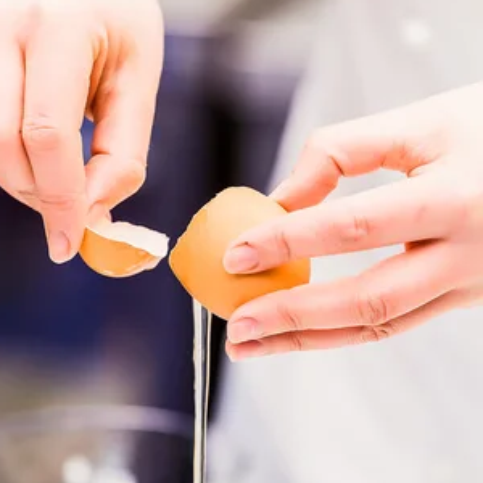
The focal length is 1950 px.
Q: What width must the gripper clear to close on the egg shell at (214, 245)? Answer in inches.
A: 1.8 in
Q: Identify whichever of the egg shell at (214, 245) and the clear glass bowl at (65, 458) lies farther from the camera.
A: the clear glass bowl
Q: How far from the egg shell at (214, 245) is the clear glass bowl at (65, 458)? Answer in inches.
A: 11.5 in
